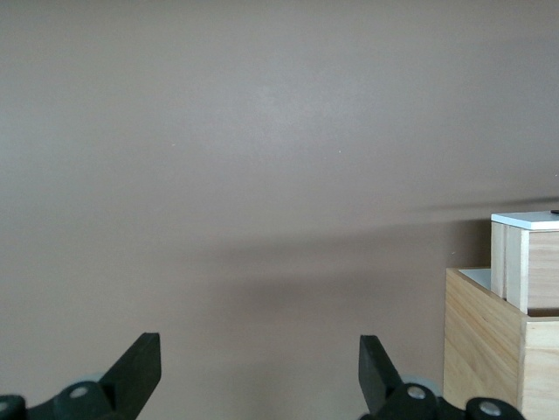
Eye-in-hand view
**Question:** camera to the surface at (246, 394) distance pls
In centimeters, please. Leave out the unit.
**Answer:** 62.6

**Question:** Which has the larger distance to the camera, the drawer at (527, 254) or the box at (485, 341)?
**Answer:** box

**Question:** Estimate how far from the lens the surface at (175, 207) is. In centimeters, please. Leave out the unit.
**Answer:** 57.4

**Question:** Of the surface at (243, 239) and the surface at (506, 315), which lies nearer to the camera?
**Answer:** surface at (506, 315)

